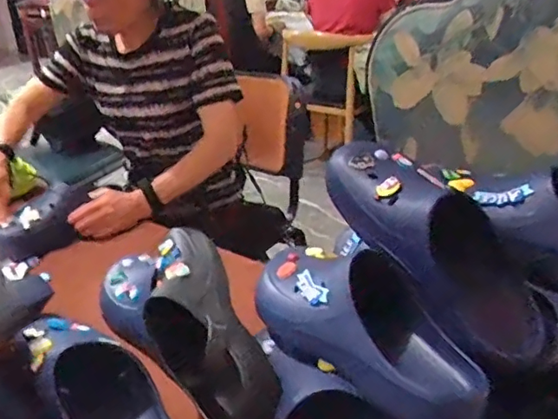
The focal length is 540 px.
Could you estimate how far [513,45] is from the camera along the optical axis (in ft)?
2.187

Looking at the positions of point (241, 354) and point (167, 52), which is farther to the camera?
point (167, 52)

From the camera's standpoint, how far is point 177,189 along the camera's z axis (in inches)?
43.60

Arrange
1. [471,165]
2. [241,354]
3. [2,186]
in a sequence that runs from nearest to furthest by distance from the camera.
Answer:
[241,354], [471,165], [2,186]

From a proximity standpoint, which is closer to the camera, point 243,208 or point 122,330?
point 122,330

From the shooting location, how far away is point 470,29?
69.7 centimetres

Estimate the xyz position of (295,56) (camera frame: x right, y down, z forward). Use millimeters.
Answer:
(73, -708, 2544)

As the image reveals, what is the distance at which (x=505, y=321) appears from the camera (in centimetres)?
57.8

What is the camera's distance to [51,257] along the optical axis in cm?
96.9

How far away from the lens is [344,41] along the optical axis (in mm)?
2203

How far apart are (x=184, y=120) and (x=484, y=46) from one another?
0.645m

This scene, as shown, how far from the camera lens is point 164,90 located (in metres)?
1.126

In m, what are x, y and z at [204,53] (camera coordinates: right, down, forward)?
(-0.145, -0.305, 1.065)

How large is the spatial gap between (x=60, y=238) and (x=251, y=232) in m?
0.550

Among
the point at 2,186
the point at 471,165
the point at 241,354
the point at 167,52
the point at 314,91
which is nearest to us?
the point at 241,354

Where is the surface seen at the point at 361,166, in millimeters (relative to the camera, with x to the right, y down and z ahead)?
(91, -47, 601)

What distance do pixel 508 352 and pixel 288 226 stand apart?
2.995 feet

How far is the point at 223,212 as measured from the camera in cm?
138.8

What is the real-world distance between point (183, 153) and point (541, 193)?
2.574 ft

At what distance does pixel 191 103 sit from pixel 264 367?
690mm

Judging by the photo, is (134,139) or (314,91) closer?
(134,139)

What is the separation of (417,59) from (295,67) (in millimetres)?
1906

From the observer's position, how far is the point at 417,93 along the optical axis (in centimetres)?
75.7
